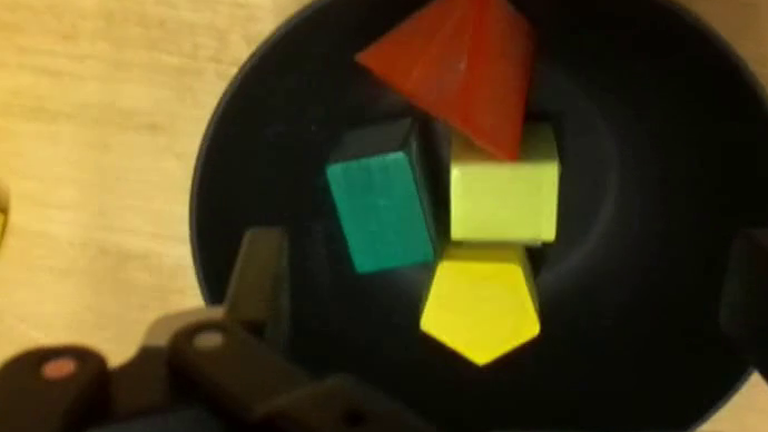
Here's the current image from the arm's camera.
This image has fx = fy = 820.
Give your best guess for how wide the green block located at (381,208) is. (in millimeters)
30 mm or so.
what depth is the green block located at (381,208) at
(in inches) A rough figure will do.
Close to 10 in.
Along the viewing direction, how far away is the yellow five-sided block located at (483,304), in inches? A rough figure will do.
The yellow five-sided block located at (483,304) sits about 10 in away.
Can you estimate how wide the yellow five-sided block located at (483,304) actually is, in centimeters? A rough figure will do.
Somewhere near 4 cm.
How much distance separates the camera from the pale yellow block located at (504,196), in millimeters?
Roughly 258 mm from the viewpoint.
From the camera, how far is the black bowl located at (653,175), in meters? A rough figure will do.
That's 0.27 m.
